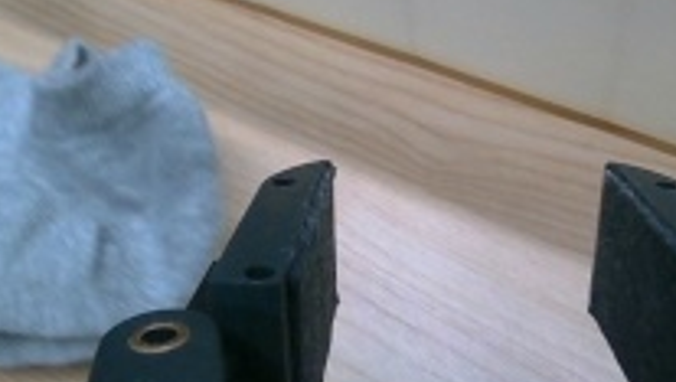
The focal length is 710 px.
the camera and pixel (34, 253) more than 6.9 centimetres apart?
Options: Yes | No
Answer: Yes
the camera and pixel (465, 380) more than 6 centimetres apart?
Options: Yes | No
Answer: Yes
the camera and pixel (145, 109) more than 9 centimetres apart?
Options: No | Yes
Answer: Yes
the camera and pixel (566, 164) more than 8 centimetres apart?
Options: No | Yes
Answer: Yes
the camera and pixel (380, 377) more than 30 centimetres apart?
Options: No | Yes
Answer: No
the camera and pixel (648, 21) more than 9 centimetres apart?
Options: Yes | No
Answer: Yes
